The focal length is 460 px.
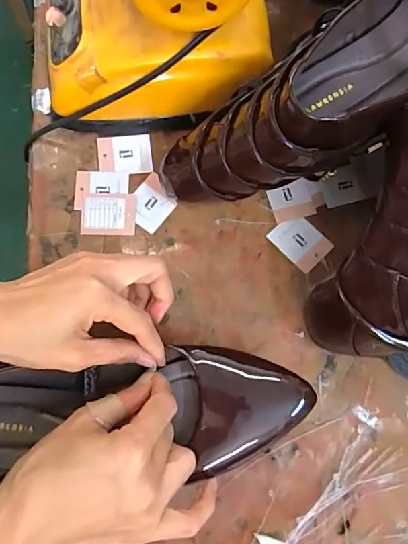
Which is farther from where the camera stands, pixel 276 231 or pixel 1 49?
pixel 1 49

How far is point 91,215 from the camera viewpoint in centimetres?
41.9

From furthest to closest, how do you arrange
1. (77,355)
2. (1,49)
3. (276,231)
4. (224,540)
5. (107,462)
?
(1,49) > (276,231) > (224,540) > (77,355) > (107,462)

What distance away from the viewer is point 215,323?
0.398 m

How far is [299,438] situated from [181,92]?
31.2 centimetres

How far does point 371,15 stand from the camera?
0.308 m

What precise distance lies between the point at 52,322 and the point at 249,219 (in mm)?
210

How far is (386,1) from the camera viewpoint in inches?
12.13

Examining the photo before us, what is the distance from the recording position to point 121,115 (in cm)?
41.9

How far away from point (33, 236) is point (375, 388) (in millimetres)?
324

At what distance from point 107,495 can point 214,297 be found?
0.182m

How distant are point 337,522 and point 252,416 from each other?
0.354ft

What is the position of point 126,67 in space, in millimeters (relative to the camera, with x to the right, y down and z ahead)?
(-65, -173, 379)

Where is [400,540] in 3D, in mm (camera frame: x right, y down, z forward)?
(150, 205, 362)

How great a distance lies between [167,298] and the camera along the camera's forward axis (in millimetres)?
329

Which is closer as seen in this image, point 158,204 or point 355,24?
point 355,24

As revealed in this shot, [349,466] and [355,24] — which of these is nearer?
[355,24]

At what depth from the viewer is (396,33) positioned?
309 mm

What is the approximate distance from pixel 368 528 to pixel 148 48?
16.55 inches

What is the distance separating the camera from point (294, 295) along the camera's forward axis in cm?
40.5

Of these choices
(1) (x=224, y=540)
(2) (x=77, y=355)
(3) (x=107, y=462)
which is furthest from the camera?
(1) (x=224, y=540)

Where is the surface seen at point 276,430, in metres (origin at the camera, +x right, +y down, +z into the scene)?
(0.052, 0.112, 0.332)

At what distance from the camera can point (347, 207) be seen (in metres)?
0.428
